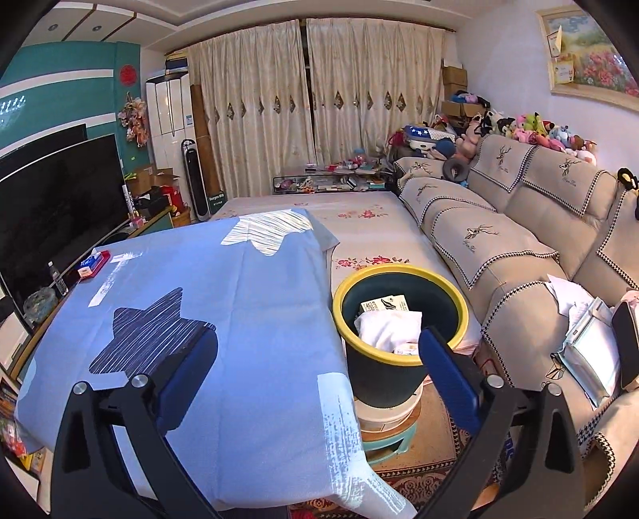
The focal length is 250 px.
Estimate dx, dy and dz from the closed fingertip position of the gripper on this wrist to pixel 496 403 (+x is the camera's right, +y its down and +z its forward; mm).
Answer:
(53, 6, -80)

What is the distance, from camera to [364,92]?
7.395 ft

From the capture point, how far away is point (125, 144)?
5.556ft

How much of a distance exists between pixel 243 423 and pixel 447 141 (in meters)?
2.434

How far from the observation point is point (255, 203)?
7.893 feet

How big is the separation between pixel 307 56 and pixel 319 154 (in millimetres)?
1261

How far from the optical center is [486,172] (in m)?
1.505

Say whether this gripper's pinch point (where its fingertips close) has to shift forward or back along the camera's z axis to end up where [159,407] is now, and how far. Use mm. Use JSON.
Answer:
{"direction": "back", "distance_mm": 75}

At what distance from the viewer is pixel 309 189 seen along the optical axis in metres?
2.545

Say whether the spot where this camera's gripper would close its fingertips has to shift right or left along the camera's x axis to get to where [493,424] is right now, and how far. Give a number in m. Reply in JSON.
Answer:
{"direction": "right", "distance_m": 0.047}

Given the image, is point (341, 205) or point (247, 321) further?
point (341, 205)

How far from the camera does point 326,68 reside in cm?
213.6

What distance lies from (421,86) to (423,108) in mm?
274

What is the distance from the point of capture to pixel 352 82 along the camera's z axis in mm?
2218

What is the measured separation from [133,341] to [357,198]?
2.231 m

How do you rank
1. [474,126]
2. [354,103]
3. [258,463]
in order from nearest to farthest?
[258,463] → [474,126] → [354,103]

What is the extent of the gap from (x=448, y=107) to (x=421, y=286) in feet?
8.170

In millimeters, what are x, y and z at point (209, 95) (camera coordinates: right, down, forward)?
(-1302, -2000, 2246)

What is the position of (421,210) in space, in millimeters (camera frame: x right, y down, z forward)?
(712, -346, 1558)

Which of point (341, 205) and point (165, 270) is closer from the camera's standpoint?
point (165, 270)

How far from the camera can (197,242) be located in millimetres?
515

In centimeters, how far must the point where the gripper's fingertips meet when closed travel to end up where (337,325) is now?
24.1

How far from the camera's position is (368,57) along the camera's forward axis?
1992 mm

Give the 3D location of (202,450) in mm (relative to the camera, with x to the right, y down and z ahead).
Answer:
(-110, 182, 164)

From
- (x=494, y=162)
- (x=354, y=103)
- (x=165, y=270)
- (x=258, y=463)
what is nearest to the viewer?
(x=258, y=463)

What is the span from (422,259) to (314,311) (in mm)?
1196
